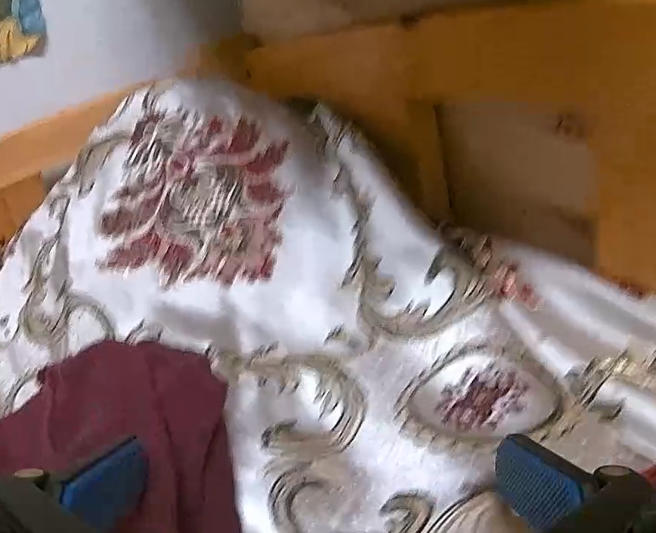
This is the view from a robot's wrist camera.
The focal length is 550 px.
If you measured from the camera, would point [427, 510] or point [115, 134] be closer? Point [427, 510].
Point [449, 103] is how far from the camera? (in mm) 349 mm.
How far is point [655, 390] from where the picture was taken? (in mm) 197 mm.
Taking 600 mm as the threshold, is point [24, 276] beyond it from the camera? No.
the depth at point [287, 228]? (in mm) 393 mm.
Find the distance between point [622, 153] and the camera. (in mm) 224 mm.
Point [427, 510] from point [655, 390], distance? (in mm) 116 mm.
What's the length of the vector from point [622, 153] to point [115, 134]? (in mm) 417 mm.
